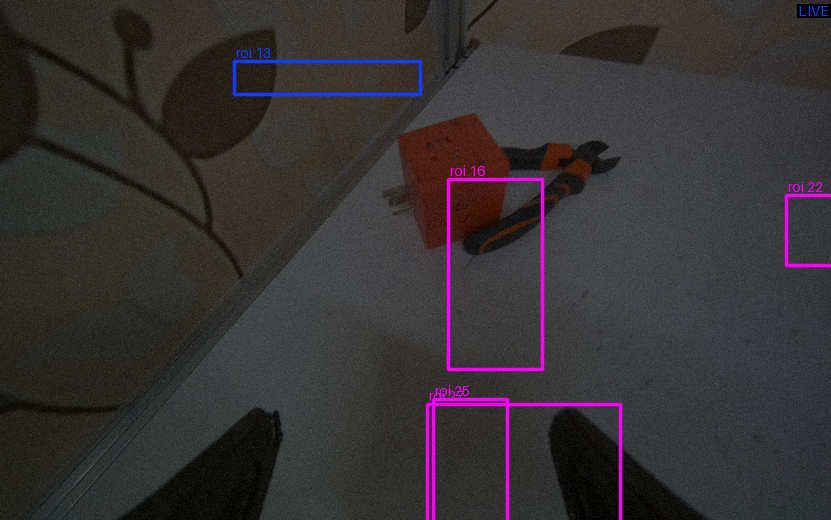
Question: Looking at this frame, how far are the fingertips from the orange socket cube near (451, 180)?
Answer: 12.7 centimeters

